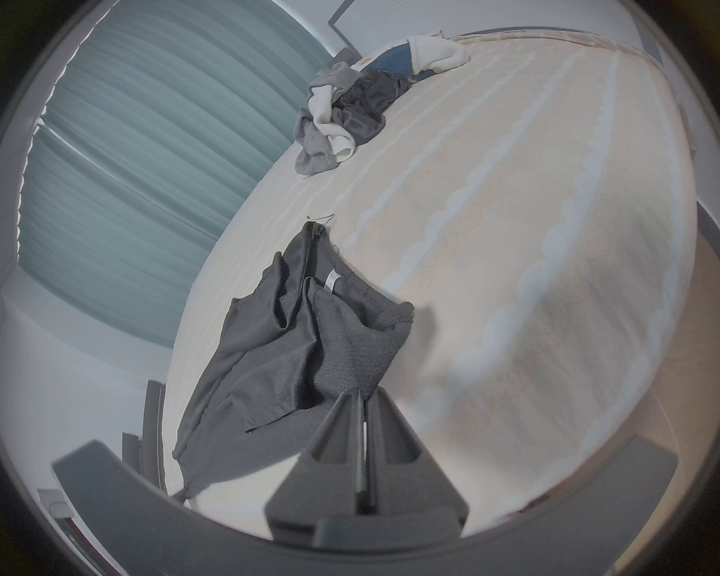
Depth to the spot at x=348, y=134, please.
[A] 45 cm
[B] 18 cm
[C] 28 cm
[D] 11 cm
[C] 28 cm
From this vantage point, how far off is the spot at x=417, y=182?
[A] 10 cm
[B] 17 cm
[B] 17 cm
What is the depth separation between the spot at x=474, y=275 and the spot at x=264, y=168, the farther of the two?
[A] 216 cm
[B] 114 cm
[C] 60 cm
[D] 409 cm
[B] 114 cm
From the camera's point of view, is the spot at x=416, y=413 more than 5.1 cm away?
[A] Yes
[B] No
[A] Yes
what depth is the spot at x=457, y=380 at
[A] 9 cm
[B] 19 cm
[A] 9 cm
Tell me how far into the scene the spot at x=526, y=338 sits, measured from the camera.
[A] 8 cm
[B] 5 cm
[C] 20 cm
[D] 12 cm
[A] 8 cm
